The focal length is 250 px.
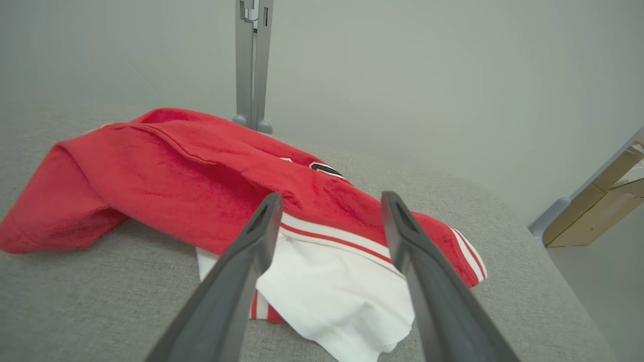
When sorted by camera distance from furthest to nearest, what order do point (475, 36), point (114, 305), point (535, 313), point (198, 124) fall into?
point (475, 36) > point (535, 313) > point (198, 124) > point (114, 305)

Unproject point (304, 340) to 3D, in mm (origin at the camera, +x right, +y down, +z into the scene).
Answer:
(-12, 115, 175)

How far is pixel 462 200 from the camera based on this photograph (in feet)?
1.207

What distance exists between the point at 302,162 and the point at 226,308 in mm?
197

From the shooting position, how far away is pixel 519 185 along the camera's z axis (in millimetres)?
731

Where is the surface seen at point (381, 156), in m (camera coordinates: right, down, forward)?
(0.172, -0.068, 0.710)

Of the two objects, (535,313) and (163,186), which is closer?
(163,186)

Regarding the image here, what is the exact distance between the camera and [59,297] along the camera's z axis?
0.158 metres

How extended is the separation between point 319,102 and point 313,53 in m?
0.115

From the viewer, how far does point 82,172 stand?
0.179 metres

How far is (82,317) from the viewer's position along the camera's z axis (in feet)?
0.505

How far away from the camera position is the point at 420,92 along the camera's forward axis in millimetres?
594

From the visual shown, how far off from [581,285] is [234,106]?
127.0 cm

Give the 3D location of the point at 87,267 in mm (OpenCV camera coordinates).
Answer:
(-173, 64, 176)

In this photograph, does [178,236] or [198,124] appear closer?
[178,236]

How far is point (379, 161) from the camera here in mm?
400

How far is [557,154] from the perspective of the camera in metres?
0.658

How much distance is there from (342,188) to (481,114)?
581 millimetres

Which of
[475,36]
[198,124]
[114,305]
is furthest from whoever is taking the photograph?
[475,36]

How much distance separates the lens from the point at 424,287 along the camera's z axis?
68mm

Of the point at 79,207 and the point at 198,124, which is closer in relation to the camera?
the point at 79,207

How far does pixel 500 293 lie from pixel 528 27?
0.556 meters

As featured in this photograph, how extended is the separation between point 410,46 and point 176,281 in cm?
59.5
